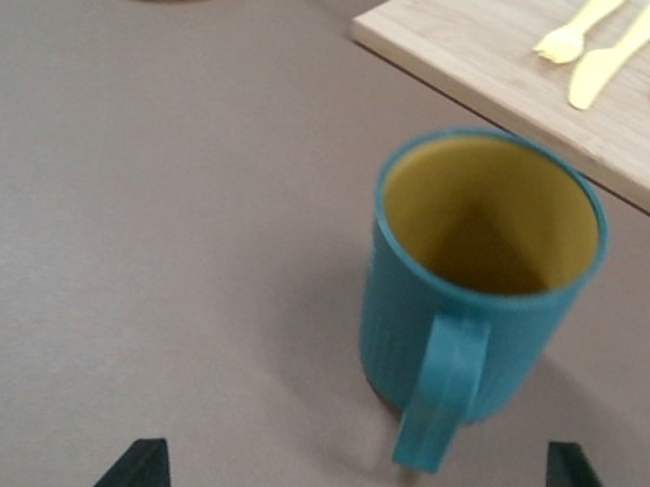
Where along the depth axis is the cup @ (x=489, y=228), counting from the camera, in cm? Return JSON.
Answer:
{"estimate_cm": 26.4}
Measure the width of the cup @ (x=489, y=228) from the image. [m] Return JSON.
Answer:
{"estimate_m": 0.070}
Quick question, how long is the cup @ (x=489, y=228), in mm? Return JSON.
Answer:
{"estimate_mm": 113}
